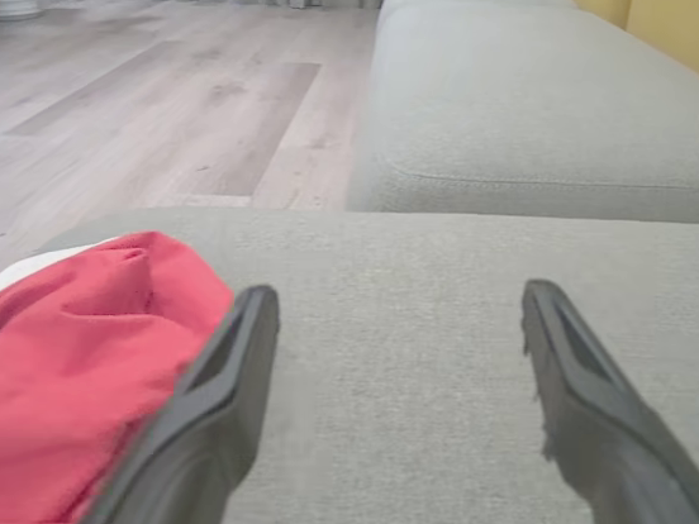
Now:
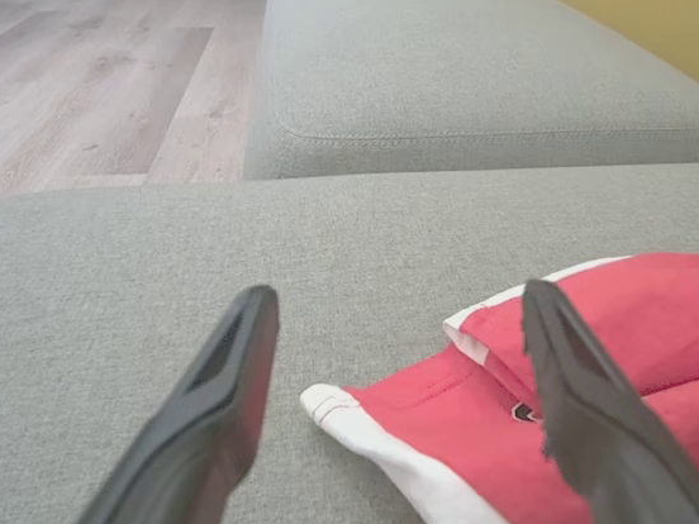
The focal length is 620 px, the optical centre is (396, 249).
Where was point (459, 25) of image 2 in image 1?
[564, 76]
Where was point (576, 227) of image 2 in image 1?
[679, 282]
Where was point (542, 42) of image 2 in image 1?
[648, 97]
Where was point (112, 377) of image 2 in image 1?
hidden
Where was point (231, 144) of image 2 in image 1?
[330, 175]
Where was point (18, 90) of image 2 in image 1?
[141, 111]
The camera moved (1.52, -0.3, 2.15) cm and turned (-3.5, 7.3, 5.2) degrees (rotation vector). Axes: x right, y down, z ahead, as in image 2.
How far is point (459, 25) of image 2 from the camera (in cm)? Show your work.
In image 1: (564, 76)
Lens distortion: small
Corrected for the turn = (564, 76) rotated by (3.5, -7.3, -5.2) degrees = (466, 28)
Parallax in x = 466 - 459 = 7 px, too small to triangulate
Depth by eye ~ 85.5 cm
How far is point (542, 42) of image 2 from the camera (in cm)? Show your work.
In image 1: (648, 97)
Lens distortion: small
Corrected for the turn = (648, 97) rotated by (3.5, -7.3, -5.2) degrees = (548, 45)
Parallax in x = 548 - 542 = 6 px, too small to triangulate
Depth by eye ~ 81.1 cm
